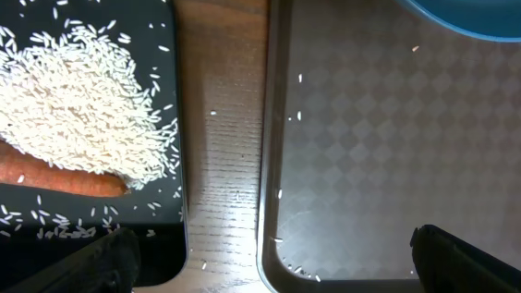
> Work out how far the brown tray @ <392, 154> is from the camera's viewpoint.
21.9 cm
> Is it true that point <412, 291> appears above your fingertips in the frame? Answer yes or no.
no
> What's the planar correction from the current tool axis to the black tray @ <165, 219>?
left by 7.7 cm; down by 7.6 cm
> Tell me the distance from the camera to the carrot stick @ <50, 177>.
18.4 cm
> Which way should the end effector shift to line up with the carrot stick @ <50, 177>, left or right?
left
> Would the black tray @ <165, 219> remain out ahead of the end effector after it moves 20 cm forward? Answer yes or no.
no
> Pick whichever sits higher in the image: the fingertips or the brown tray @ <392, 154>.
the brown tray @ <392, 154>
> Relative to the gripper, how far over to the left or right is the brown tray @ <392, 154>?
right by 8.7 cm
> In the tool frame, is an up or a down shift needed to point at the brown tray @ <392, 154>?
down
